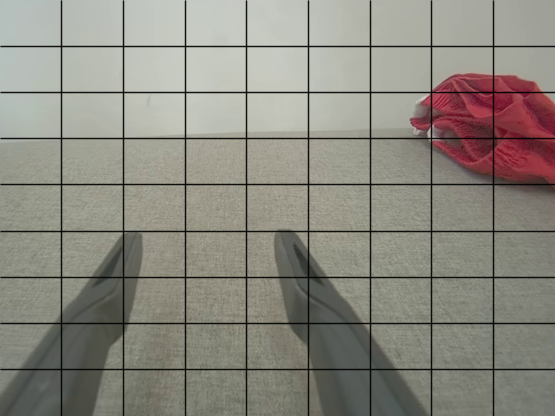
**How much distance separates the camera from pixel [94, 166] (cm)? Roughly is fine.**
25 centimeters

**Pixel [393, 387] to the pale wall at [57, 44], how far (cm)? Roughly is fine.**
56 centimeters

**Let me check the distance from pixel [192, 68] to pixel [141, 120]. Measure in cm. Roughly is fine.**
11 centimeters

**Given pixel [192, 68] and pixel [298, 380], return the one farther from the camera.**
Pixel [192, 68]

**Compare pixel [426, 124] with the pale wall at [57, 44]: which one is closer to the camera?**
Pixel [426, 124]

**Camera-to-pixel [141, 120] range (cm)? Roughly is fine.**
49 centimeters

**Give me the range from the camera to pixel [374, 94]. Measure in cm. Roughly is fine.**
51 centimeters

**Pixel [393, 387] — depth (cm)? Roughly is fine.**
6 centimeters

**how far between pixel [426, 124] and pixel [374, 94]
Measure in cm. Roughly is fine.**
20 centimeters

